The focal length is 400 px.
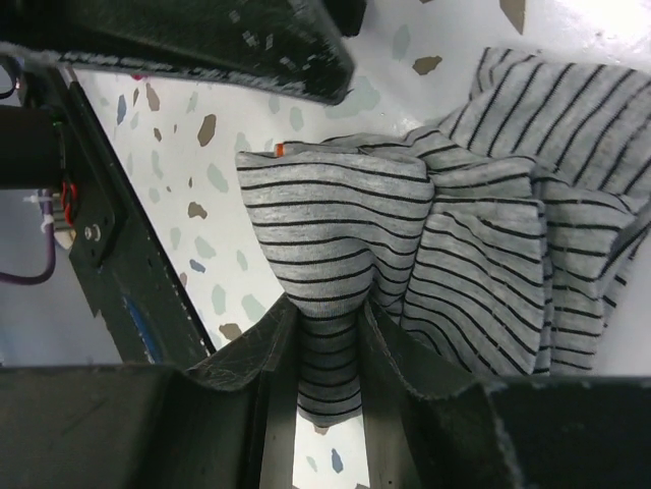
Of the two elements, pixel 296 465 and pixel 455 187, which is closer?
pixel 455 187

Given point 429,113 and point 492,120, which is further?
point 429,113

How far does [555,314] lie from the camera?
108mm

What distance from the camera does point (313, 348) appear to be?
129mm

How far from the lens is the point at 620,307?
0.366 feet

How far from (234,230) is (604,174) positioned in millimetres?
169

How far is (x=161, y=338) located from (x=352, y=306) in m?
0.203

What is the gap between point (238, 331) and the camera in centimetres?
22.6

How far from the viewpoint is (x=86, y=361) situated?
1.214 ft

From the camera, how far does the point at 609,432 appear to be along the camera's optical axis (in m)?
0.031

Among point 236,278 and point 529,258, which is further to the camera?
point 236,278

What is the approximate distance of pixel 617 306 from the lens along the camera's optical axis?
11.2cm

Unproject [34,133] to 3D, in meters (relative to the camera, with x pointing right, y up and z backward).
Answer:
(-0.220, 0.086, -0.290)

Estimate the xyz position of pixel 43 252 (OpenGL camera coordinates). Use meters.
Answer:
(-0.306, -0.001, -0.417)

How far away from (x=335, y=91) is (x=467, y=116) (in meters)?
0.037

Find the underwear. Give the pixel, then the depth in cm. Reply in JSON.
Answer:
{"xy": [336, 224], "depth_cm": 11.6}

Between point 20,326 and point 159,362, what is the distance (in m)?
0.351

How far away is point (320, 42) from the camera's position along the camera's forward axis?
0.309 feet
